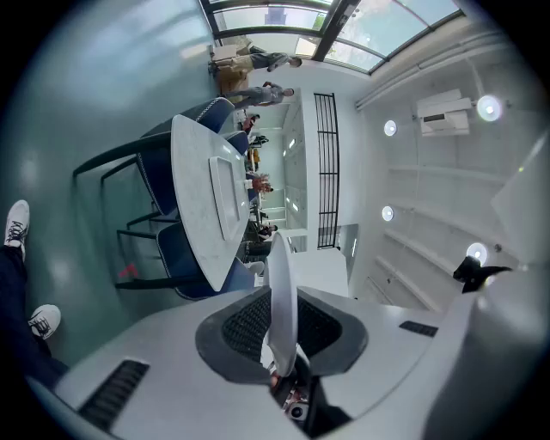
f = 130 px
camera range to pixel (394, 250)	389 centimeters
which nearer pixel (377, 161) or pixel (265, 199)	pixel (377, 161)
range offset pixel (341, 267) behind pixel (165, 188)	330 centimeters
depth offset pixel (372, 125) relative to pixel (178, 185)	326 centimeters
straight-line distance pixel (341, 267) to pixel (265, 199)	486 centimeters
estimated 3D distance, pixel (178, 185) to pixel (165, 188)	37 centimeters
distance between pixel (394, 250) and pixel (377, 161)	343 centimeters
